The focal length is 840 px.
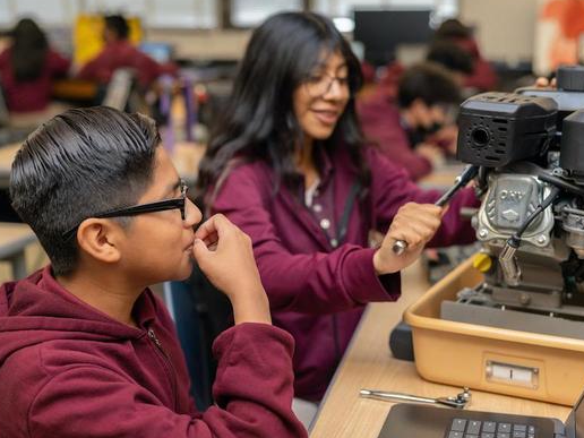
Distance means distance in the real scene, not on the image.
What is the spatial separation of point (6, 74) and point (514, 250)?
18.1ft

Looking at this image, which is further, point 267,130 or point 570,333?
point 267,130

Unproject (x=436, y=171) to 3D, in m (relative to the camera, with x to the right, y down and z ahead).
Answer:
(0.58, -0.19, 3.38)

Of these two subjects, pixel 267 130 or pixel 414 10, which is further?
pixel 414 10

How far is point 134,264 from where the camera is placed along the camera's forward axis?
1127mm

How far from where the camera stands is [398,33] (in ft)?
20.8

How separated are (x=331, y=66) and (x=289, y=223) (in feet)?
1.13

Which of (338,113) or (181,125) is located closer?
(338,113)

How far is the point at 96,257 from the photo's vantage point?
3.61ft

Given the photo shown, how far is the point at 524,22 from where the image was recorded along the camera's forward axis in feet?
21.6

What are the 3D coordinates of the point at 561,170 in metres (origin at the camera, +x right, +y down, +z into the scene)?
(0.40, -0.07, 1.22)

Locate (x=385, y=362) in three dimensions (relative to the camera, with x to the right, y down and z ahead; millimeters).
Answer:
(165, 254, 1466)

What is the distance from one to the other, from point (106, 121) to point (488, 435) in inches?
26.5

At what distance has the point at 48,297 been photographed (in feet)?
3.48

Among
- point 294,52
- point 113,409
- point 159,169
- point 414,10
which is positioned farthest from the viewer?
point 414,10

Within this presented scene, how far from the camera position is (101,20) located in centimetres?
691

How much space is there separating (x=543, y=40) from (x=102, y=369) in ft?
18.9

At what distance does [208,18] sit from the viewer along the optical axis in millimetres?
7351

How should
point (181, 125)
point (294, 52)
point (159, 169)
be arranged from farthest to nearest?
1. point (181, 125)
2. point (294, 52)
3. point (159, 169)

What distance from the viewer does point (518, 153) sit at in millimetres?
1203

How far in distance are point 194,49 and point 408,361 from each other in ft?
20.6

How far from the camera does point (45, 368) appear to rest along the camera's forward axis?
97cm

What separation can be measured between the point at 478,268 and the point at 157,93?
116 inches
